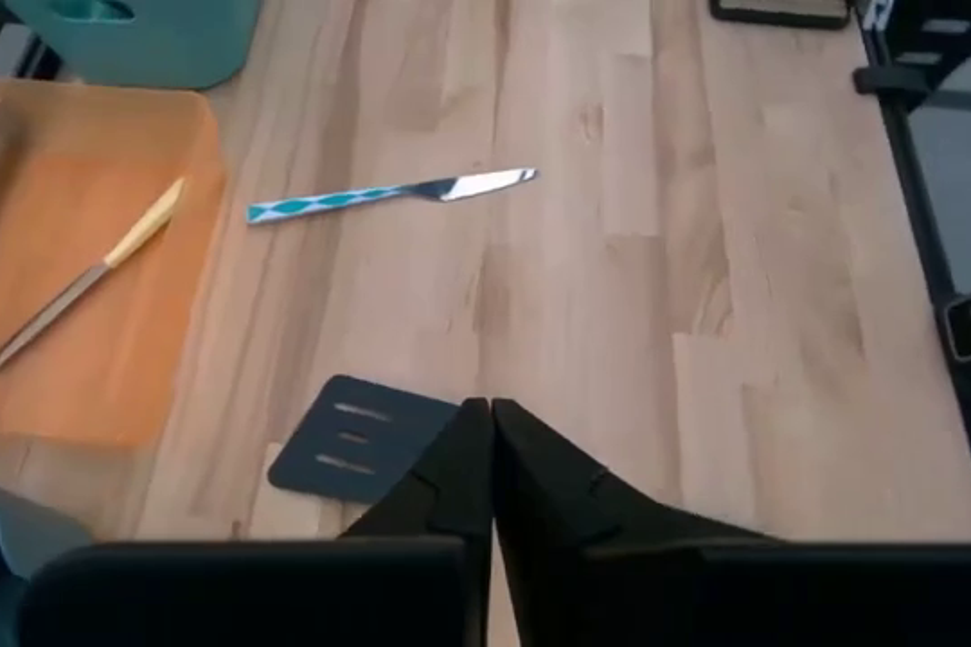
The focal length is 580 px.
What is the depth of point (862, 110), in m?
0.498
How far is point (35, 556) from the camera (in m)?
0.278
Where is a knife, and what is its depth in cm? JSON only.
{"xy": [459, 187], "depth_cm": 46.3}
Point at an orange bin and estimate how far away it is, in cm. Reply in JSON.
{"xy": [51, 160], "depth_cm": 46.9}
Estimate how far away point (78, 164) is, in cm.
46.8
